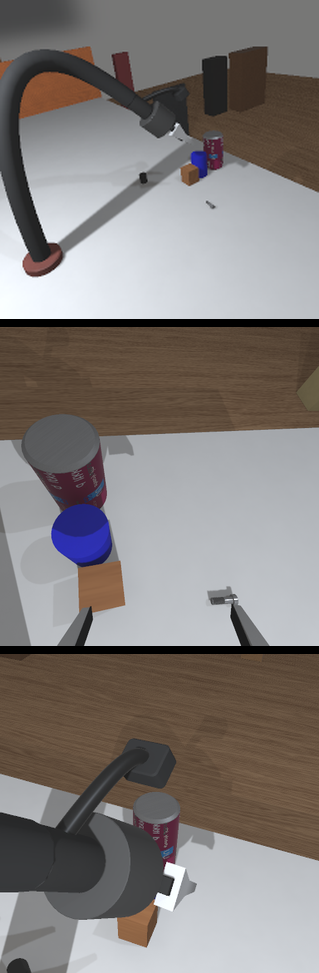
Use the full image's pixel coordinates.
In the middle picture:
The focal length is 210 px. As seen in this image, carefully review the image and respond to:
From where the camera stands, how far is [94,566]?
211 mm

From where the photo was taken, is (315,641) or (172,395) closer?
(315,641)

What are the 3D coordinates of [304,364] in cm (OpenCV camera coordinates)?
(150.3, -126.0, 221.3)

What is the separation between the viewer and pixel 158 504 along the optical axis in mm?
309

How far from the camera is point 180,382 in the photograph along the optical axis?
1.770 meters

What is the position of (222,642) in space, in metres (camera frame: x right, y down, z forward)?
(0.072, 0.177, 0.245)

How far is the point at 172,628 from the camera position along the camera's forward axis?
0.243m

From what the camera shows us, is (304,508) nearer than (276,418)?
Yes

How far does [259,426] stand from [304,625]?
1.673 meters

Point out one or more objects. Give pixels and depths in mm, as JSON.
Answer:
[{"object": "bolt", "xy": [225, 600], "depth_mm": 256}, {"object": "can", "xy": [66, 459], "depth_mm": 182}, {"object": "cylinder", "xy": [83, 535], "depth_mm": 199}, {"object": "block", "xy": [101, 586], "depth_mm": 204}]

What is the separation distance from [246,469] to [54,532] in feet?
0.997

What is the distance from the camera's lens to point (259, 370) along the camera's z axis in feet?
6.658

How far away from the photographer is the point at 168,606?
25.2 centimetres

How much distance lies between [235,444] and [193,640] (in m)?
0.303

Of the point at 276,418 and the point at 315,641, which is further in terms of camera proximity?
the point at 276,418

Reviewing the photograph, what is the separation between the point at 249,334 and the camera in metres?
2.314

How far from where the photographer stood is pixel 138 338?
196.0 centimetres

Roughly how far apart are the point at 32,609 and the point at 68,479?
0.154 metres
